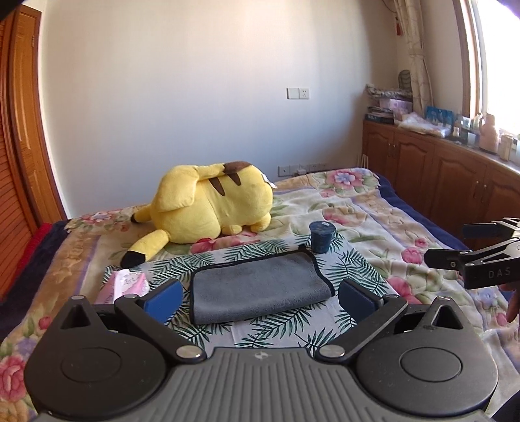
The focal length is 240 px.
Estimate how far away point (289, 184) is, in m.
1.024
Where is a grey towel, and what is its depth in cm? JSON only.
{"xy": [239, 291], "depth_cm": 49.6}
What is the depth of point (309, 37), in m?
1.342
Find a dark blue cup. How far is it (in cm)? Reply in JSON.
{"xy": [322, 230], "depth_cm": 59.4}
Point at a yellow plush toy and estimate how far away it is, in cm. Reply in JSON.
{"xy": [197, 203], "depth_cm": 67.7}
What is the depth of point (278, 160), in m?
1.763
